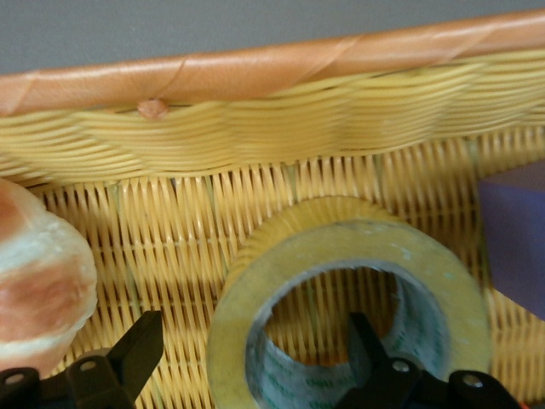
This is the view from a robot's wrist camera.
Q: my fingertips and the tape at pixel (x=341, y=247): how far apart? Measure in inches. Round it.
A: 3 inches
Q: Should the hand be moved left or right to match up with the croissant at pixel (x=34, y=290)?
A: Left
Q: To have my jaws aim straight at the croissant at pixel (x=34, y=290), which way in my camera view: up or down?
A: Up
